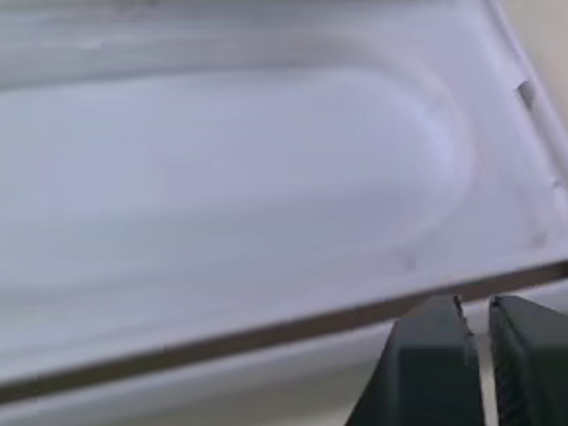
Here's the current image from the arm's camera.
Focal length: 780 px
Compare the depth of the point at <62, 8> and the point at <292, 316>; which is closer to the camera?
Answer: The point at <292, 316>.
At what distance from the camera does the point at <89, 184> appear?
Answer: 7.4 in.
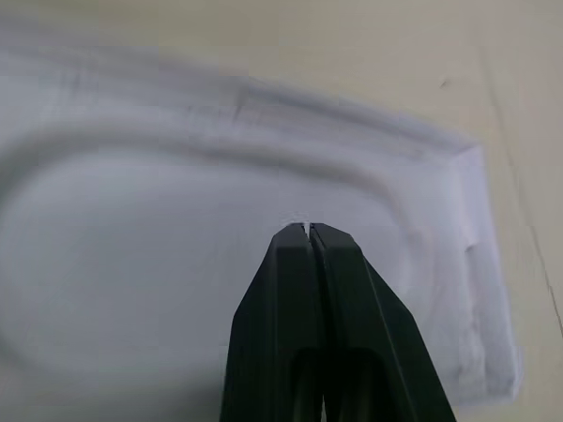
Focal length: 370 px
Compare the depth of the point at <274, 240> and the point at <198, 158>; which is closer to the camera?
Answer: The point at <274, 240>.
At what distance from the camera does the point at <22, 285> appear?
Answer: 3.1 in.
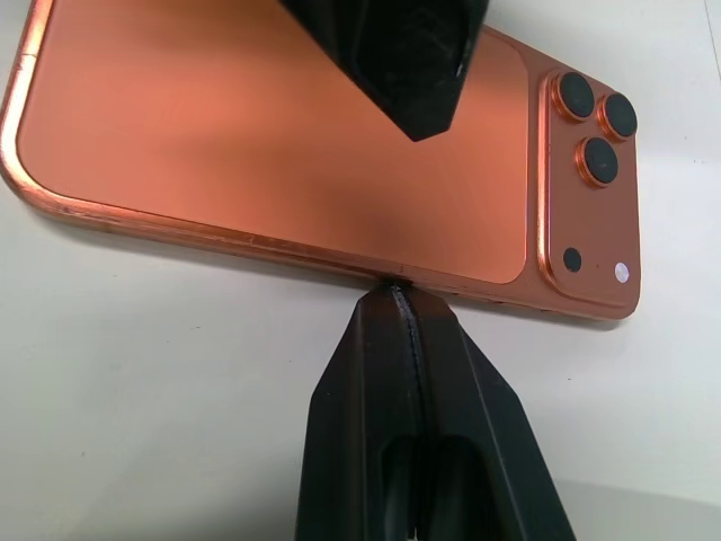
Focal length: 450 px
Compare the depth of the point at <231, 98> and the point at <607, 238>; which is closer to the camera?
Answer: The point at <231, 98>.
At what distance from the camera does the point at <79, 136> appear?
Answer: 3.0 in.
